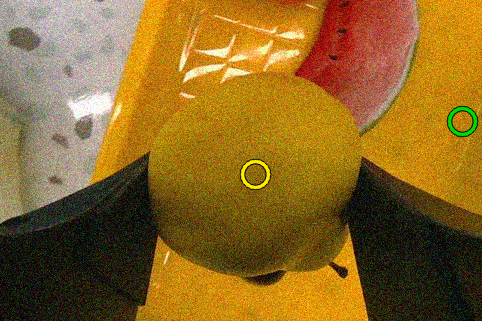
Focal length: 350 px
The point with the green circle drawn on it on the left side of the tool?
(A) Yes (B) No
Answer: B
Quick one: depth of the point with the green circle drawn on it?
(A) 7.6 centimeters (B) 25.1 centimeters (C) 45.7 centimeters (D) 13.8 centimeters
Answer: B
